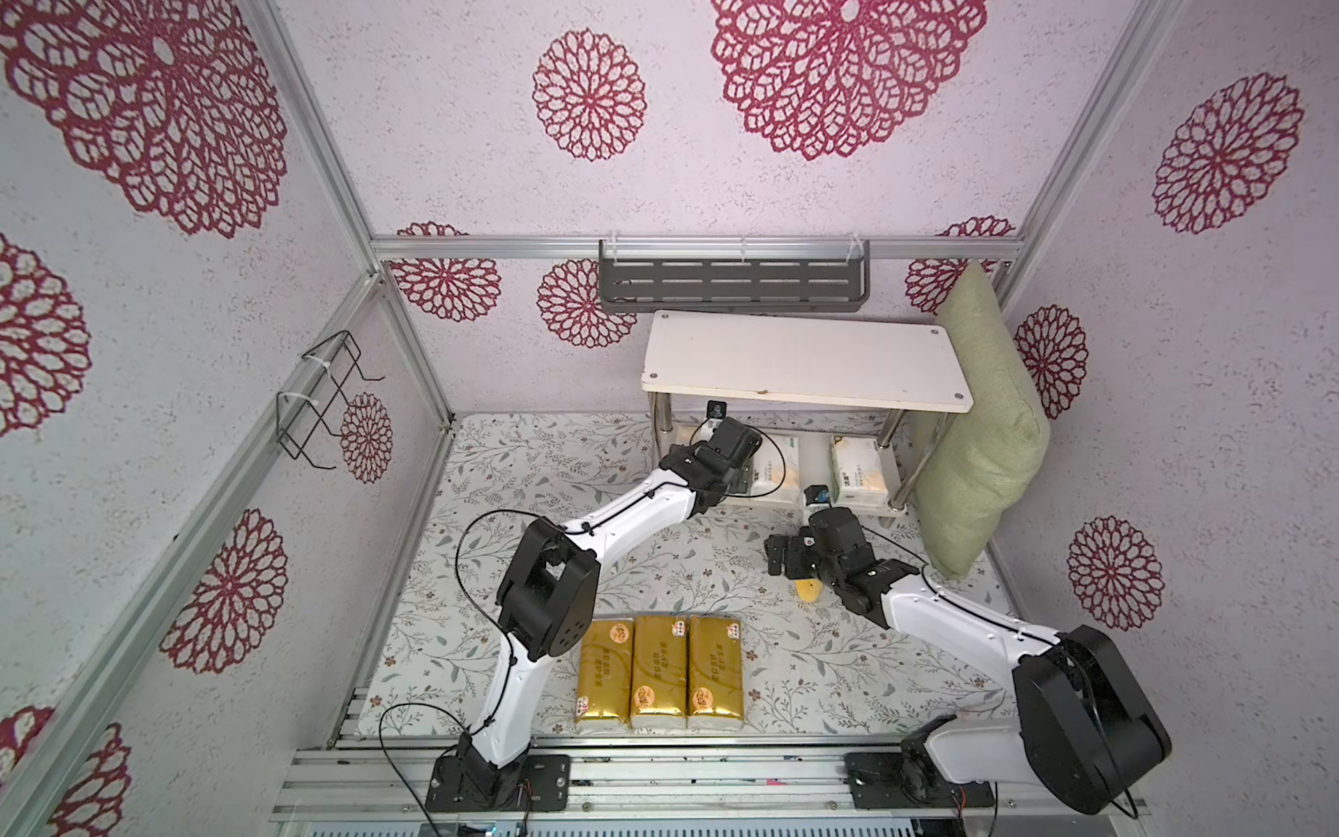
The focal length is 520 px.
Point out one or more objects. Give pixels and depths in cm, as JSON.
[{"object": "green pillow", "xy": [978, 460], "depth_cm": 77.5}, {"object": "white two-tier shelf", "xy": [859, 363], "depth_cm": 83.8}, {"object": "small yellow object", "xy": [809, 591], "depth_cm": 92.9}, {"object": "aluminium base rail", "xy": [707, 768], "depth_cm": 78.5}]
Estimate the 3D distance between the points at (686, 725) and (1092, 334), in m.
0.894
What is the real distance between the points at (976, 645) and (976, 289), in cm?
65.8
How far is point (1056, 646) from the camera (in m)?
0.466
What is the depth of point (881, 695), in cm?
83.9
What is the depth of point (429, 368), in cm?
116.4
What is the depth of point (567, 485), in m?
1.115
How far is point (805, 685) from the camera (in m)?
0.848
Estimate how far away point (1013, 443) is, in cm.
70.5
